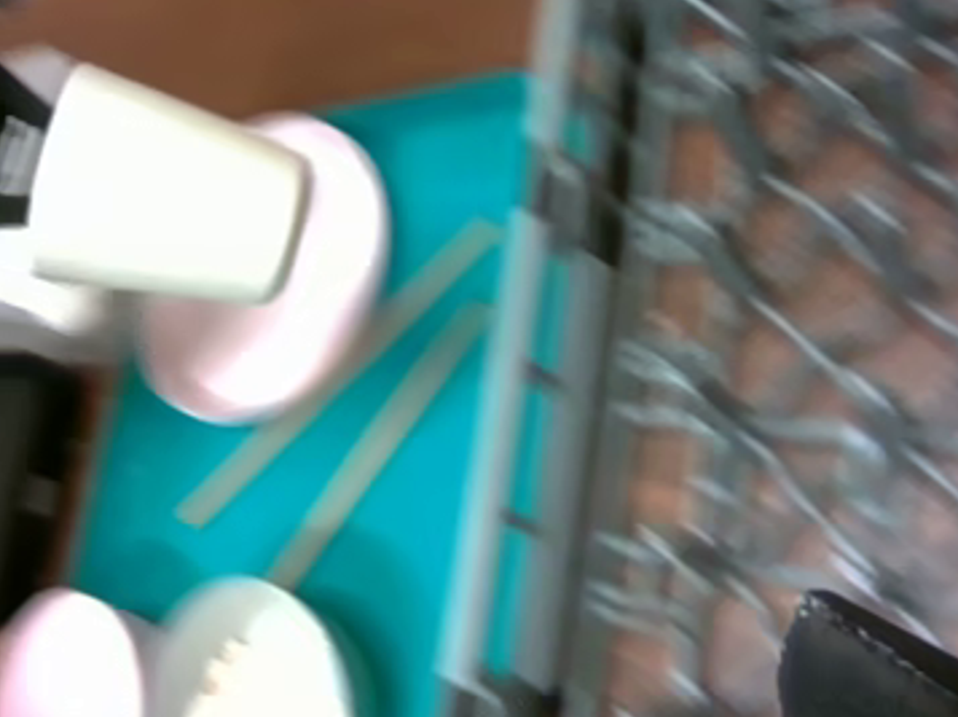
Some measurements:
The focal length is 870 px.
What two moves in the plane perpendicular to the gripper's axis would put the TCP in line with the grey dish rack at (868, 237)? 7.6 in right, 1.6 in down
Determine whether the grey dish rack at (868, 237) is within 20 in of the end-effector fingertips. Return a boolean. True
